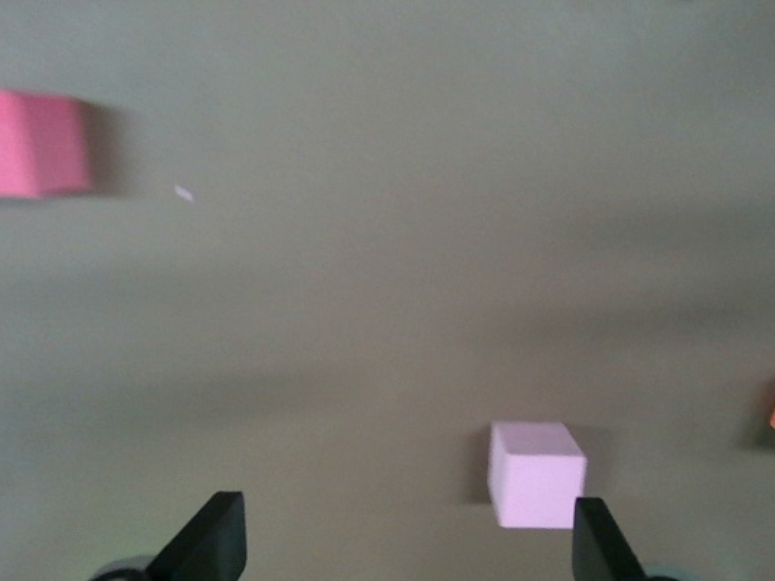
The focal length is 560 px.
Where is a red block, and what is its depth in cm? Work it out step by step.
Pixel: (30, 140)
Edge pixels: (36, 94), (36, 196)
Size in the image = 196 - 94 = 102 px
True size ≈ 6.2 cm
Depth = focal length × true size / size in the image = 560 × 6.2 / 102 = 34.0 cm
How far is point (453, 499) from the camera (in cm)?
48.1
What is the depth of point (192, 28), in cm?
36.4
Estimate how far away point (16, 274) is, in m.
0.402
